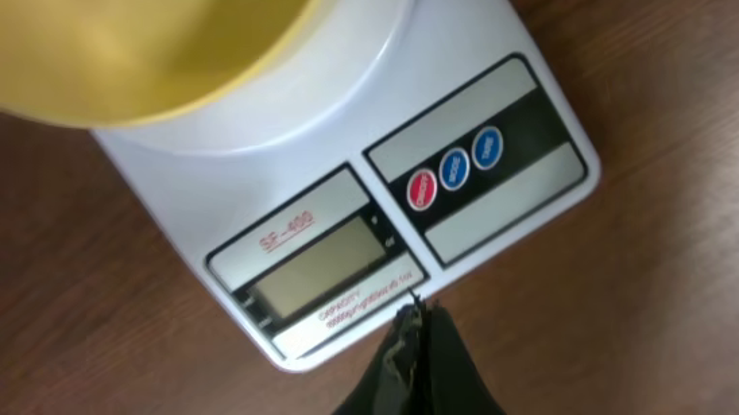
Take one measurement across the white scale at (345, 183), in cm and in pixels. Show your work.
Physical span ≈ 15.2 cm
Edge pixels: (182, 255), (524, 27)
Apparent span = √((524 − 182)² + (255 − 27)²) = 411 px
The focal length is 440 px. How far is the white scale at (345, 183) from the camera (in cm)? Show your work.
Distance from the camera = focal length × physical span ÷ apparent span = 440 × 15.2 ÷ 411 = 16.3 cm
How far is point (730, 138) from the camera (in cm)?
18.0
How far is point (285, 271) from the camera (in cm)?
16.8
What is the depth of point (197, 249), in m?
0.165
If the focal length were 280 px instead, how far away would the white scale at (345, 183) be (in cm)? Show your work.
Distance from the camera = focal length × physical span ÷ apparent span = 280 × 15.2 ÷ 411 = 10.4 cm
